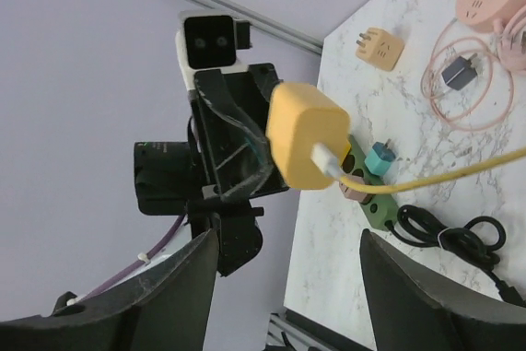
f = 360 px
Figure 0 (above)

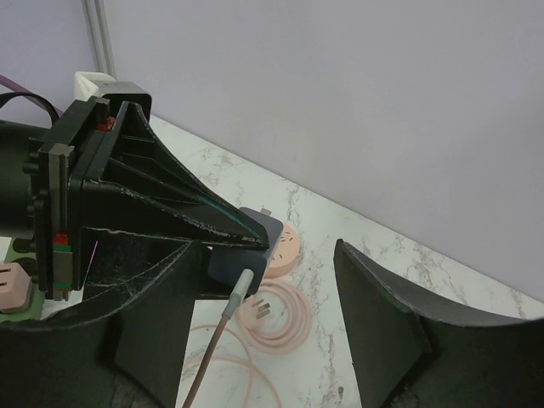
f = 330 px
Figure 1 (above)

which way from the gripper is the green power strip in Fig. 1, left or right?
left
